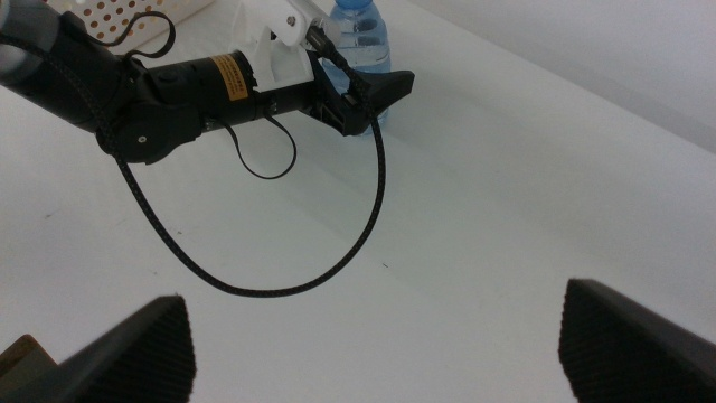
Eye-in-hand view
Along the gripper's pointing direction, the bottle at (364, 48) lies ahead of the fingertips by 37.2 centimetres.
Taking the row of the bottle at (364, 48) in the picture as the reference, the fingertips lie below it.
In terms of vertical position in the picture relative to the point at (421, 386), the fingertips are further up.
